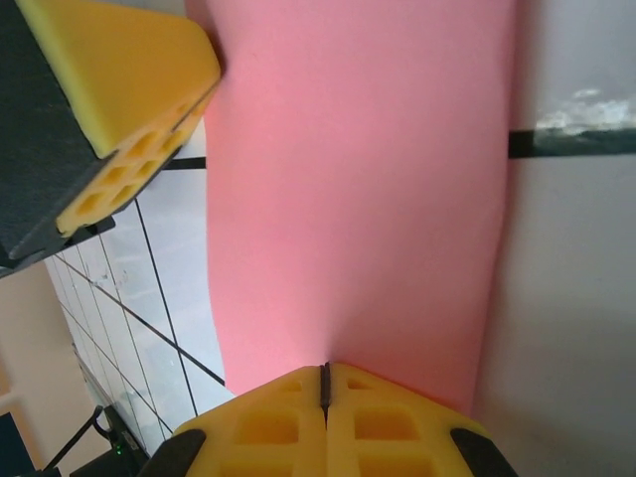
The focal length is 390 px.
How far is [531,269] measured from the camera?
2.45 inches

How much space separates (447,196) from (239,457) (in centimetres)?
5.3

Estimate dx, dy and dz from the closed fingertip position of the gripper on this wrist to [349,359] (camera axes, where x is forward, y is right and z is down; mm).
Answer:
(5, 6, -5)

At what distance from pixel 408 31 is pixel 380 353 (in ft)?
0.21

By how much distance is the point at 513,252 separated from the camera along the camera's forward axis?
2.50 inches

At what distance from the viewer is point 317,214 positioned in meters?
0.09

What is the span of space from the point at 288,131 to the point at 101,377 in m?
0.54

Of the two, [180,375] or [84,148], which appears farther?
[180,375]

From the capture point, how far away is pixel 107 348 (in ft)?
1.32

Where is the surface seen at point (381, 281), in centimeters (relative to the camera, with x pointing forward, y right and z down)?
(8.4, 1.4, 0.8)

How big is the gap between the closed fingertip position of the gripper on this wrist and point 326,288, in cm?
2.3

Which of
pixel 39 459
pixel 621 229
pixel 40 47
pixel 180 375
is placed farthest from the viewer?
pixel 39 459

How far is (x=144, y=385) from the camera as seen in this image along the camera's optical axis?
317 mm

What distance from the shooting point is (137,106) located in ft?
0.29

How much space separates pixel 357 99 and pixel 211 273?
9.5 cm

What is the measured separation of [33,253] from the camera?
9.9 cm

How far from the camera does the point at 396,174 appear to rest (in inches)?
2.91

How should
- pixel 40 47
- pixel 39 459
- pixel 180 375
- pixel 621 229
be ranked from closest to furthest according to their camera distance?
1. pixel 621 229
2. pixel 40 47
3. pixel 180 375
4. pixel 39 459

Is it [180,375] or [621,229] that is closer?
[621,229]

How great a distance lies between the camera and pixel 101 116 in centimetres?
8.3

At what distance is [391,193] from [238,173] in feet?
0.18

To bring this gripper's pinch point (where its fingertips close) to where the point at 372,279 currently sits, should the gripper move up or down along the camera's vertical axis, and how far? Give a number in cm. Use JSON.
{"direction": "up", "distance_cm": 2.6}

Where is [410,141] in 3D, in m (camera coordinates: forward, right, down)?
(0.070, 0.017, -0.018)

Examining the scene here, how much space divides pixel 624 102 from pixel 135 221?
0.20 meters

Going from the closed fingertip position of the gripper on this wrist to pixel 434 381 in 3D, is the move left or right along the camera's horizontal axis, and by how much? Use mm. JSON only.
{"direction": "right", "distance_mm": 22}

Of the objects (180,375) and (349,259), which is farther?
(180,375)

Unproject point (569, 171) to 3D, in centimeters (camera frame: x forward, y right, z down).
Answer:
(5.4, 3.5, -1.0)
